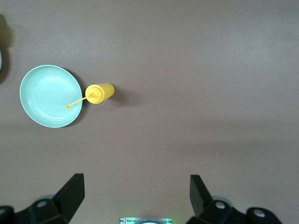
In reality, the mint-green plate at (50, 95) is 198 mm wide.
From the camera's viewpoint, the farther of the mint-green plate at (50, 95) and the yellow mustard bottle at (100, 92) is the mint-green plate.
